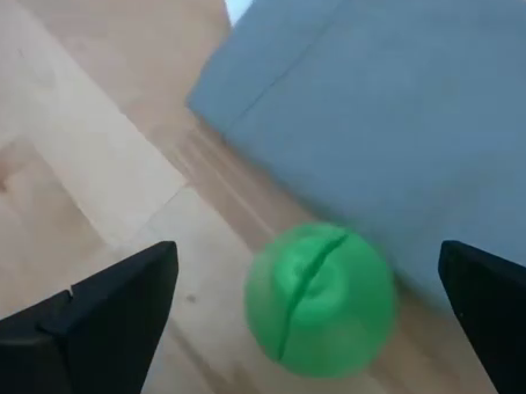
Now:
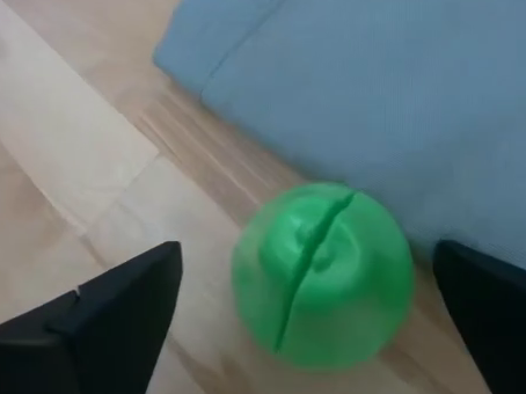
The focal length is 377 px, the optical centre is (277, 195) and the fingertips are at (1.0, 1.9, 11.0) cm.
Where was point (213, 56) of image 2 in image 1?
[239, 103]
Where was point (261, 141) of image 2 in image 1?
[276, 179]
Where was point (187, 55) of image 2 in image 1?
[216, 101]
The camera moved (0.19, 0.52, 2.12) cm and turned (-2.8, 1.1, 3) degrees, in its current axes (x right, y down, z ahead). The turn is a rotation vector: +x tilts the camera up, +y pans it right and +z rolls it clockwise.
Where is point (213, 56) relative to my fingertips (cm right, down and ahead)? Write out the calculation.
In image 1: (239, 103)
Lens distortion: small
Without the rotation = (239, 103) rotated by (2.8, -1.1, -3) degrees = (226, 85)
Shift in y = 85 - 56 = 29 px
Pixels from centre = 85 - 195 = -110 px
Depth = (focal length * move down - pixels from centre * move ahead) / shift = (377 * 0.52 - (-110) * 2.12) / 29 = (196.04 - (-233.2)) / 29 = 429.24 / 29 = 14.8 cm
Right of the camera = (x - centre x) * depth / focal length = (213 - 277) * 14.8 / 377 = -2.5 cm
Down from the camera = (y - centre y) * depth / focal length = (56 - 195) * 14.8 / 377 = -5.5 cm
From the fingertips = (right, down, depth) - fingertips = (-2.5, -5.5, 14.8) - (1.0, 1.9, 11.0) = (-3.5, -7.4, 3.8) cm
Would the fingertips close on that exact spot? no
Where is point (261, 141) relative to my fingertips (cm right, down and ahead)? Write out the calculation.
In image 1: (276, 179)
Lens distortion: small
Without the rotation = (276, 179) rotated by (2.8, -1.1, -3) degrees = (267, 161)
Shift in y = 161 - 141 = 20 px
Pixels from centre = 161 - 195 = -34 px
Depth = (focal length * move down - pixels from centre * move ahead) / shift = (377 * 0.52 - (-34) * 2.12) / 20 = (196.04 - (-72.08)) / 20 = 268.12 / 20 = 13.4 cm
Right of the camera = (x - centre x) * depth / focal length = (261 - 277) * 13.4 / 377 = -0.6 cm
Down from the camera = (y - centre y) * depth / focal length = (141 - 195) * 13.4 / 377 = -1.9 cm
From the fingertips = (right, down, depth) - fingertips = (-0.6, -1.9, 13.4) - (1.0, 1.9, 11.0) = (-1.6, -3.8, 2.4) cm
Would the fingertips close on that exact spot? no
